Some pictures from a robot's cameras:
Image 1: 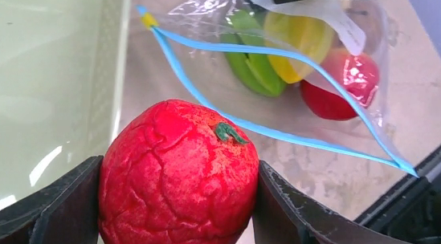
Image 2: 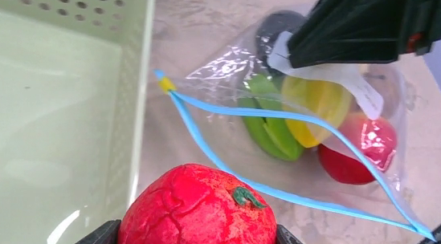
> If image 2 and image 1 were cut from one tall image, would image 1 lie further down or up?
Down.
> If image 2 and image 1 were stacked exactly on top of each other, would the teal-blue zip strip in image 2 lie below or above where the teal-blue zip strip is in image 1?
Below.
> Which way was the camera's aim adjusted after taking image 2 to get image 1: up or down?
Down.
